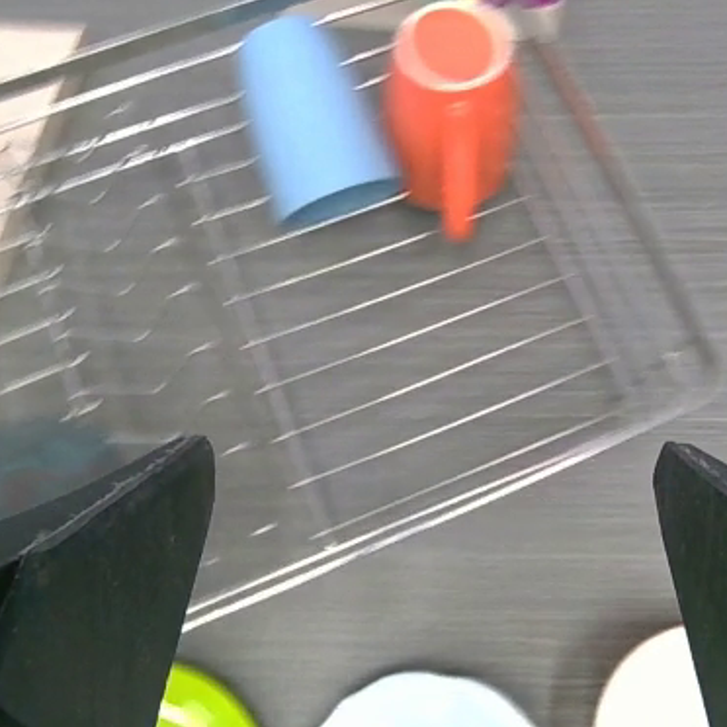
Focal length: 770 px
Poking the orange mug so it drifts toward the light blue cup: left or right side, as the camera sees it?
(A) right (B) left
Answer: (A)
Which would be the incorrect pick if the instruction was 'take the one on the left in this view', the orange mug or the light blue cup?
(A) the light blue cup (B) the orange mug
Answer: (B)
